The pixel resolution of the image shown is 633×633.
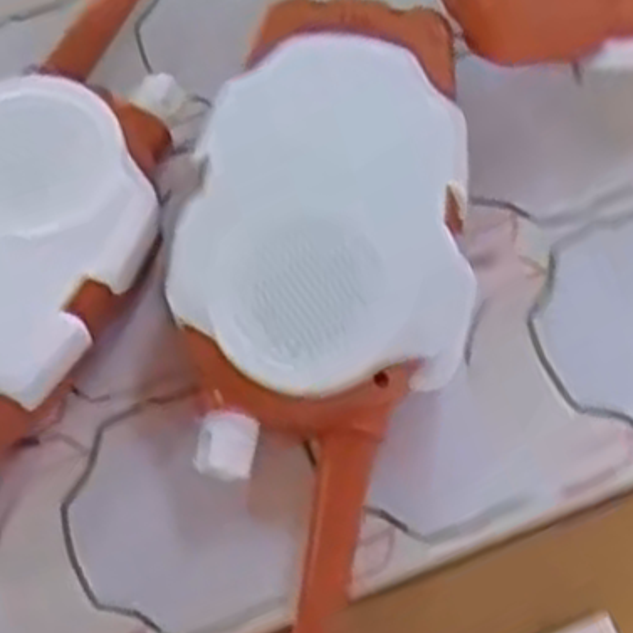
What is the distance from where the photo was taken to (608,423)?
29.4 centimetres

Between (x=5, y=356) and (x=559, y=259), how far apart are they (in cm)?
13.7

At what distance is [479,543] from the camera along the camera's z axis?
0.286m

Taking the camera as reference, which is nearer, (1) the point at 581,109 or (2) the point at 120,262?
(2) the point at 120,262

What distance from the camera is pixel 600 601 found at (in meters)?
0.281

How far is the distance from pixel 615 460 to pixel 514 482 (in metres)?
0.024

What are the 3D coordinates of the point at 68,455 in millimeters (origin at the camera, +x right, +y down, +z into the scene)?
(-60, 34, 298)

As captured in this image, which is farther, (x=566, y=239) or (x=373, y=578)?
(x=566, y=239)

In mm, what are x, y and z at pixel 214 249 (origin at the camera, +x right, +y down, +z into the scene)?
(-23, -15, 282)

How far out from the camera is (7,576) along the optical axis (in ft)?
0.941

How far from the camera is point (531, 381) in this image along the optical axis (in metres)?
0.299

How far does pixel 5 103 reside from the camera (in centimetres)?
29.5

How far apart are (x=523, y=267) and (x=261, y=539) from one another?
93 millimetres

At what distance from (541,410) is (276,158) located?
8.6cm

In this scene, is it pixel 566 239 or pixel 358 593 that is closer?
pixel 358 593

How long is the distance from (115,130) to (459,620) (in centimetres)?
13.7

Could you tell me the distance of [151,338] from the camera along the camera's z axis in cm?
30.2

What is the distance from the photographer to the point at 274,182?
28.4 cm

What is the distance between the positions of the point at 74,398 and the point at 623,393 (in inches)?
5.15

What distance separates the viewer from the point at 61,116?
0.956ft

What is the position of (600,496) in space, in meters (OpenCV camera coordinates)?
(0.065, 0.041, 0.289)
